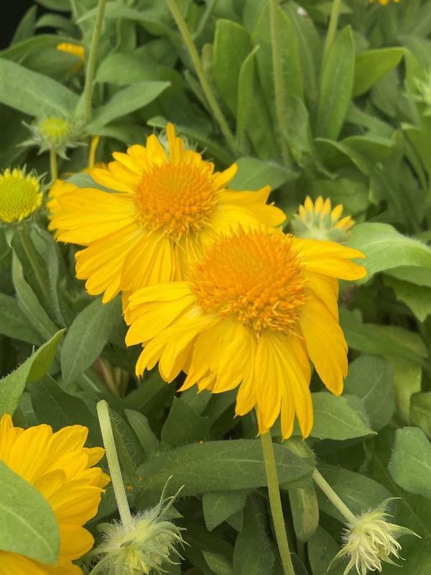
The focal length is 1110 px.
1. distance camera the green leaf located at <217, 468>
I need it in centimetres. Tell me briefly.
Roughly 35.8 centimetres.
2. How wide is the green leaf located at <217, 468> where the fingers would close on it (centimetres)? Tell me briefly.
Approximately 1.5 centimetres.
3. For a two-finger grasp, how wide is the orange flower center located at <253, 279> (centimetres)? Tell me briefly.
3.3 centimetres or so.
